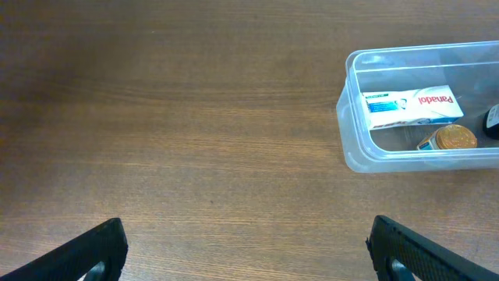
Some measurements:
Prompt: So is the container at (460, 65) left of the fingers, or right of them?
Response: right

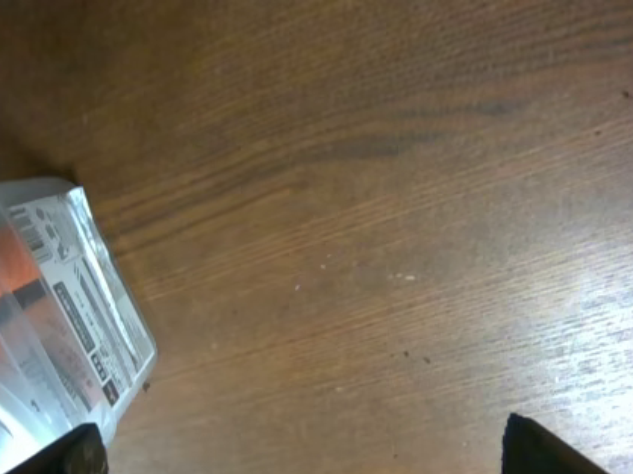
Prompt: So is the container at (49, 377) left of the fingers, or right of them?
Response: left

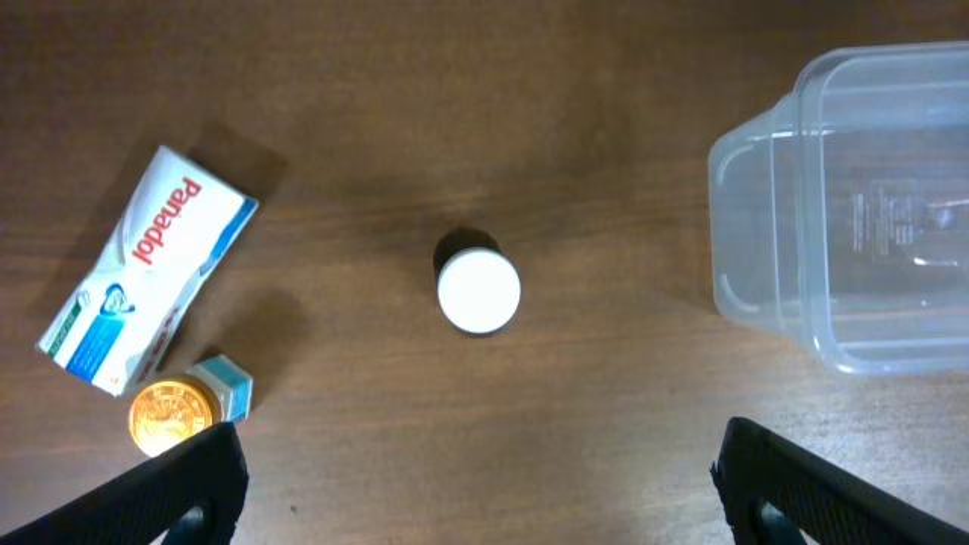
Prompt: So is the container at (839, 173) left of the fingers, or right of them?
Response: right

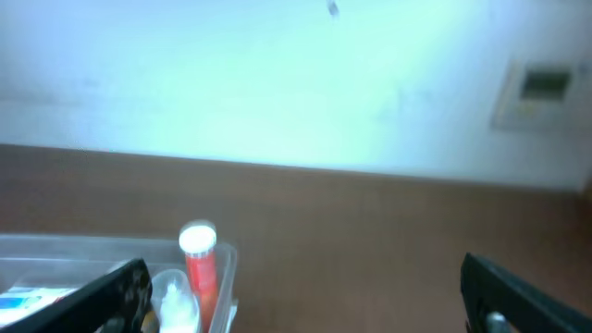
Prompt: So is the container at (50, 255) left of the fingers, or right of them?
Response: left

